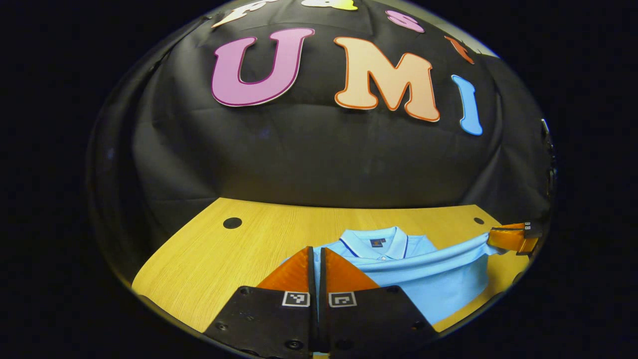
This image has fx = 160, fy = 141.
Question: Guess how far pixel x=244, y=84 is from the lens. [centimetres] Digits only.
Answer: 31.2

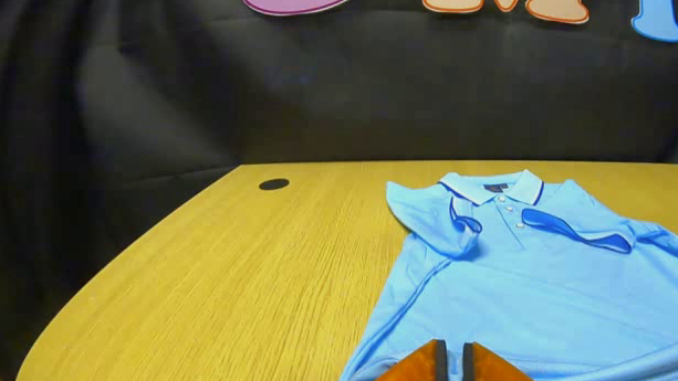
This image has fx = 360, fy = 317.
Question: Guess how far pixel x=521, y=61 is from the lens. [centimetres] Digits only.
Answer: 55.6

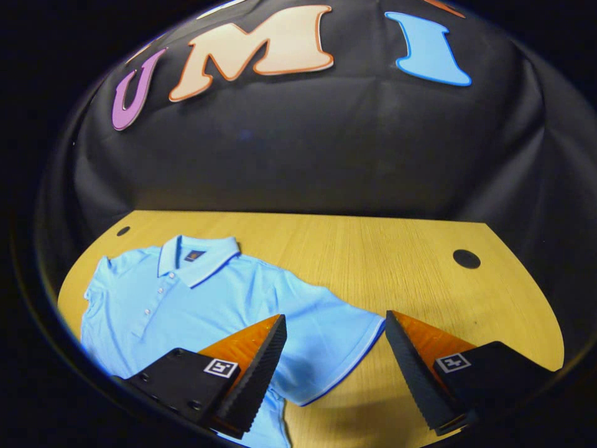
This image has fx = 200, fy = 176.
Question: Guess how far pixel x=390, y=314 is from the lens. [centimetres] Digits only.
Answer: 12.5

